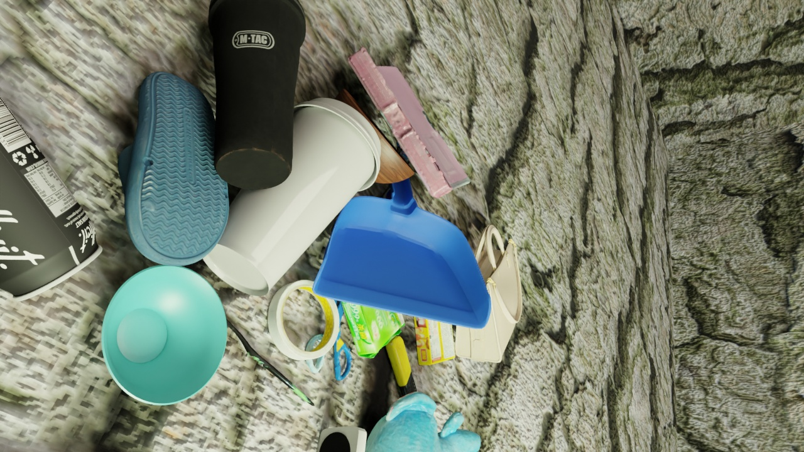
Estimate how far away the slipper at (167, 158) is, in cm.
55.5
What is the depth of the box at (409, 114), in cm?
86.8
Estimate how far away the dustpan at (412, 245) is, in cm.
80.4
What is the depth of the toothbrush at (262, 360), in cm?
63.6
